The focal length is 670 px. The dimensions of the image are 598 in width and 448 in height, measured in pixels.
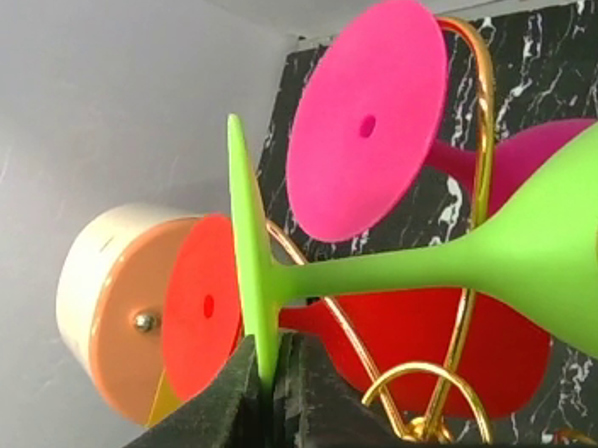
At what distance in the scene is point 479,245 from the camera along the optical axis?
6.03 inches

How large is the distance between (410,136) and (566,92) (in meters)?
0.435

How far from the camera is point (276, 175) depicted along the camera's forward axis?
92.5 centimetres

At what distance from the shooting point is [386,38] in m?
0.204

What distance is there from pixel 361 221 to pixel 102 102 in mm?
751

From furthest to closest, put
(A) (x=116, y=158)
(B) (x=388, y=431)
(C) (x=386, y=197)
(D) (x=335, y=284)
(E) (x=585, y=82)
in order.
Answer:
(A) (x=116, y=158), (E) (x=585, y=82), (C) (x=386, y=197), (D) (x=335, y=284), (B) (x=388, y=431)

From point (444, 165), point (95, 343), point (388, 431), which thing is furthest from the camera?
point (95, 343)

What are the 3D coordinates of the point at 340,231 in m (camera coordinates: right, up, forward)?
(0.013, -0.002, 0.201)

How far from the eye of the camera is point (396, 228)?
698mm

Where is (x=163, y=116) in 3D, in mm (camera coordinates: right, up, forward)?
(-183, 146, 924)

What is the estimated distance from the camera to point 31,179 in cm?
84.2

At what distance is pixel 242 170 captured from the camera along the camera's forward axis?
15.0cm

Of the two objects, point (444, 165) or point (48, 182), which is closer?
point (444, 165)

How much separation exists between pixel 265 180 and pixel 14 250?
0.340m

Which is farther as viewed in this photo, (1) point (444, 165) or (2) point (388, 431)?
(1) point (444, 165)

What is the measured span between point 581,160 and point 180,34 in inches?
33.07

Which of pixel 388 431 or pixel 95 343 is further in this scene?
pixel 95 343

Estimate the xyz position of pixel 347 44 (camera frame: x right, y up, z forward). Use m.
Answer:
(0.016, 0.058, 0.221)

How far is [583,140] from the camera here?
15.8 centimetres

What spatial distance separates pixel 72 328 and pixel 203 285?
48.0 cm

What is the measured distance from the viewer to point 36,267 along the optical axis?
2.813 ft

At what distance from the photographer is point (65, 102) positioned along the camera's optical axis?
2.802 feet

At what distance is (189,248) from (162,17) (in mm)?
692
